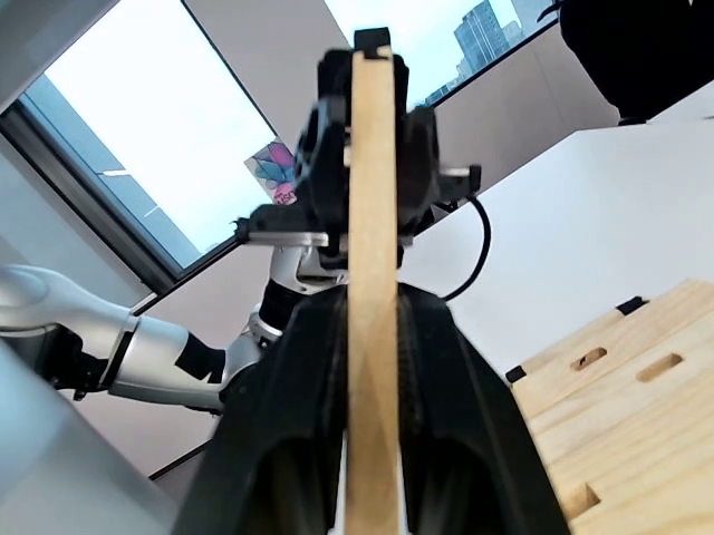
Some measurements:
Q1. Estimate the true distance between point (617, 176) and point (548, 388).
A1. Just about 418 millimeters.

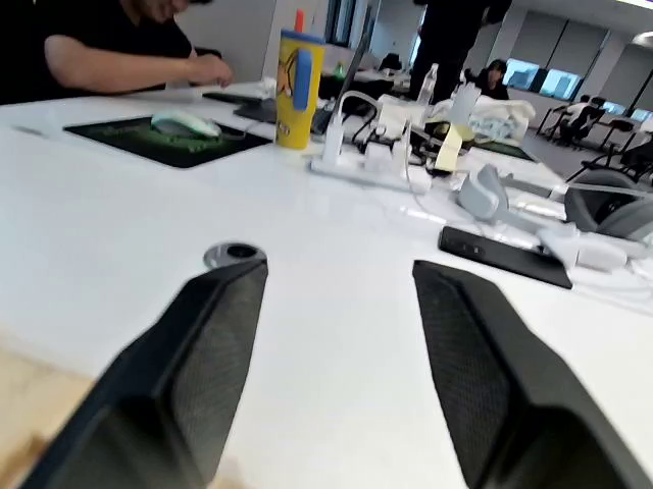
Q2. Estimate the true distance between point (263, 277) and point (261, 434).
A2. Just about 110 millimeters.

